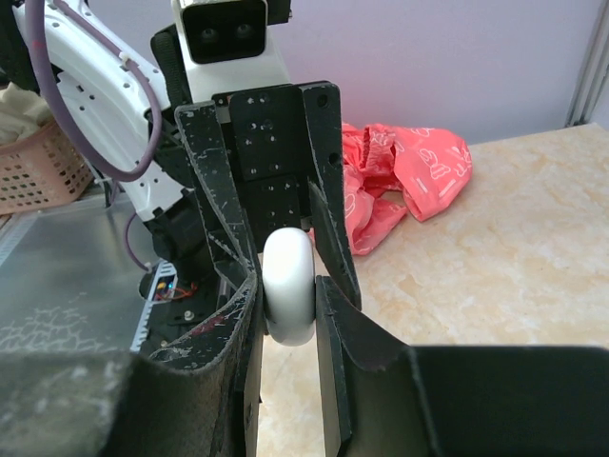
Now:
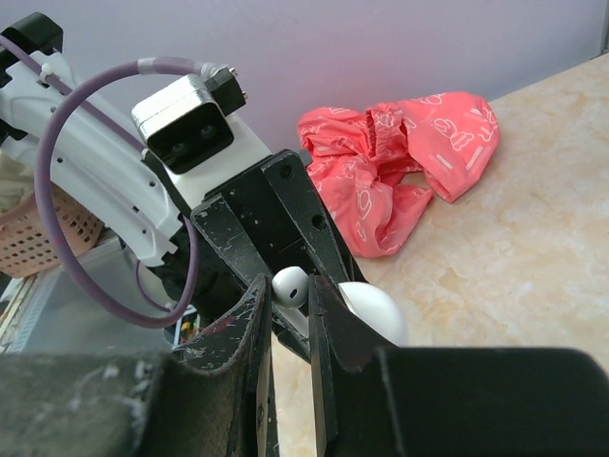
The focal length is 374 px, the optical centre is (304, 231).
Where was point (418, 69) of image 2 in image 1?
[414, 104]
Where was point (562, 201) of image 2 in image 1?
[511, 238]
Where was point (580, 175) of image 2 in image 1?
[529, 220]
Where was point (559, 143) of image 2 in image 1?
[517, 191]
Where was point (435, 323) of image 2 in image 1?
[389, 317]
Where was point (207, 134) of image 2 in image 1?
moved
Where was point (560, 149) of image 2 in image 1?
[518, 196]
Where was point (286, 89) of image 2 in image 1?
hidden
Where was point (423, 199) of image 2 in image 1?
[398, 214]
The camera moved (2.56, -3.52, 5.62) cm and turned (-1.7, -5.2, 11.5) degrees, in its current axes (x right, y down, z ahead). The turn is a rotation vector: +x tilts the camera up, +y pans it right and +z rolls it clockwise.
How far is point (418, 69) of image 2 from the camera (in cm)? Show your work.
Match in image 1: (414, 104)
Lens distortion: small
Without the rotation = (414, 104) rotated by (1.7, 5.2, -11.5) degrees = (423, 64)
Shift in x = 423 - 418 = 5 px, too small to triangulate
Depth: about 67.2 cm
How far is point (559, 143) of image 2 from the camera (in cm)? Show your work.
Match in image 1: (517, 191)
Lens distortion: small
Without the rotation = (517, 191) rotated by (1.7, 5.2, -11.5) degrees = (551, 129)
Shift in y = 129 - 143 = -14 px
Pixels from centre = 129 - 231 = -102 px
Depth = (focal length * move down - pixels from centre * move ahead) / shift = (374 * (-3.52) - (-102) * 5.62) / (-14) = (-1316.48 - (-573.24)) / (-14) = -743.24 / (-14) = 53.1 cm
